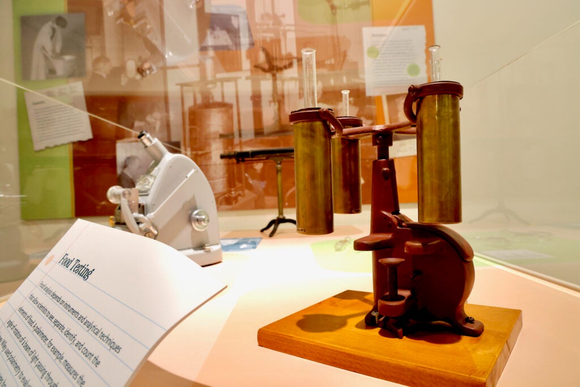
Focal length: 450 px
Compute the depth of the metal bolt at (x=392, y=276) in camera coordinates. about 50.3cm
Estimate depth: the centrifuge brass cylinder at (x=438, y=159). about 47.0cm
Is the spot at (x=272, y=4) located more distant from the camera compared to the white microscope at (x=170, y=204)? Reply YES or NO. YES
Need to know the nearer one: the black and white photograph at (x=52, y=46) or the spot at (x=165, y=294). the spot at (x=165, y=294)
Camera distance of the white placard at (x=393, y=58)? about 166.3cm
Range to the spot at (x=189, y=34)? about 175.1cm
